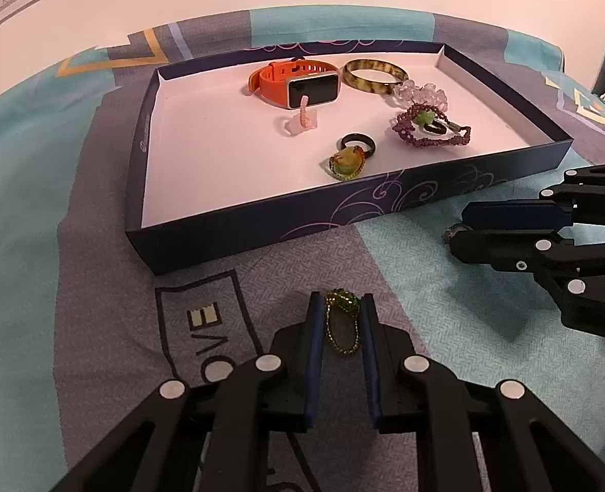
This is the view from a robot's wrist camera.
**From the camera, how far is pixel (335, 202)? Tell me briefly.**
13.8 cm or so.

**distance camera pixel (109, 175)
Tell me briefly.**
Roughly 18.0 cm from the viewpoint.

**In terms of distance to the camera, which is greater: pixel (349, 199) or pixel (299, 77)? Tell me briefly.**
pixel (299, 77)

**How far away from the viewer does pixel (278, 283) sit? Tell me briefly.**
Somewhere near 13.8 cm.

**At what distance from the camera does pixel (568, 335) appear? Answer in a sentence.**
I'd estimate 11.4 cm.

